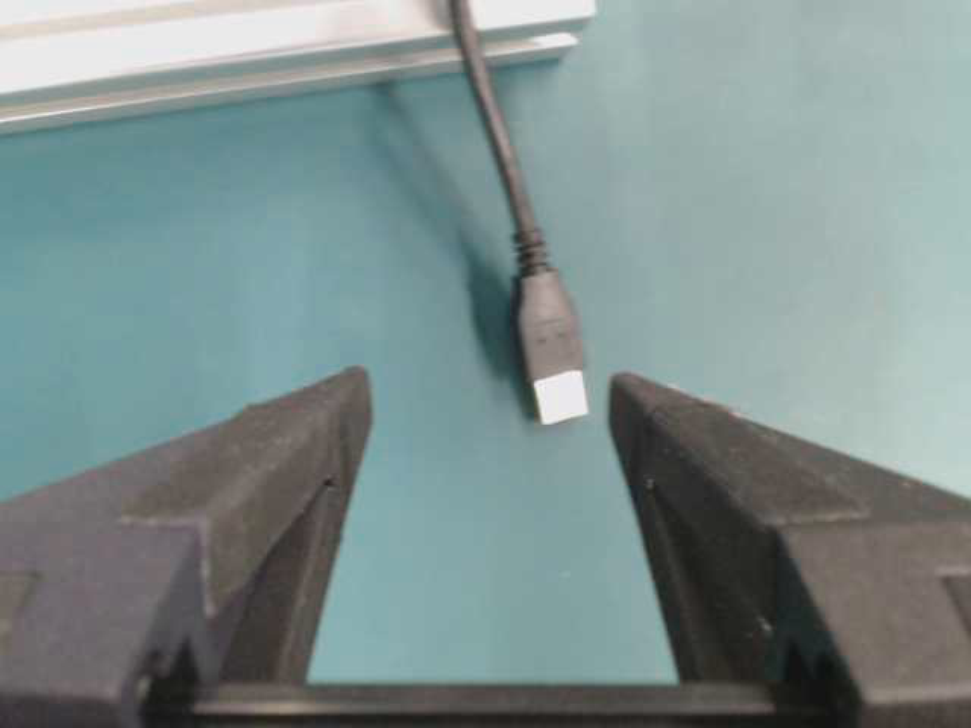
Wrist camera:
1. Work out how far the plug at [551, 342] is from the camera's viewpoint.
I'd say 24.5cm.
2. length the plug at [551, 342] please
Around 4.0cm long.
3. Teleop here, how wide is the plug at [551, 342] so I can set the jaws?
1.5cm or so.
